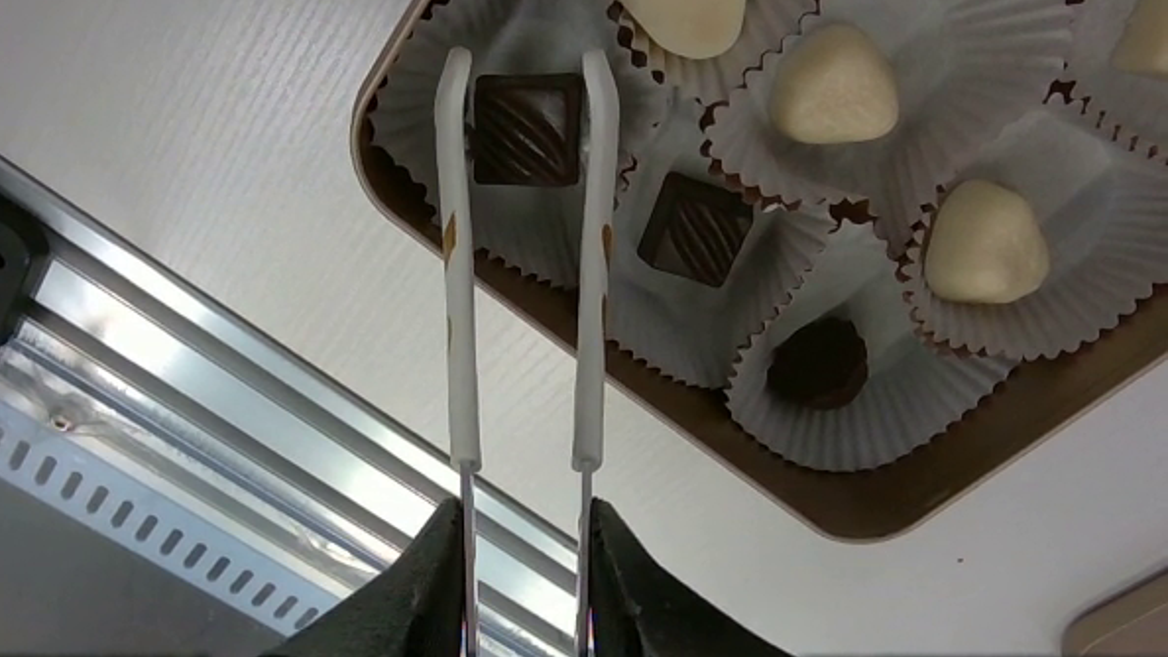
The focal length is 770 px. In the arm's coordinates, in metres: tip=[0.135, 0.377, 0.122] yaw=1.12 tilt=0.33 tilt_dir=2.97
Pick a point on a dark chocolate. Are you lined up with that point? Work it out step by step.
Dark chocolate: at (702, 221)
Where the gripper would land: (560, 276)
Offset right in the image ≈ 0.040 m
Offset up in the image ≈ 0.026 m
Image right, in the arm's axes = (cos(yaw), sin(yaw)) = (cos(1.12), sin(1.12)) = (0.436, 0.900)
Image up, in the arm's axes = (-sin(yaw), cos(yaw)) = (-0.900, 0.436)
Move = offset right × image right + offset up × image up = 0.040 × (0.436, 0.900) + 0.026 × (-0.900, 0.436) = (-0.006, 0.047) m
Target = tip + move = (0.135, 0.377) + (-0.006, 0.047) = (0.129, 0.424) m
Distance to move = √((-0.006)² + 0.047²) = 0.047 m
Lined up (within 0.02 m)? 0.047 ≥ 0.02, so no
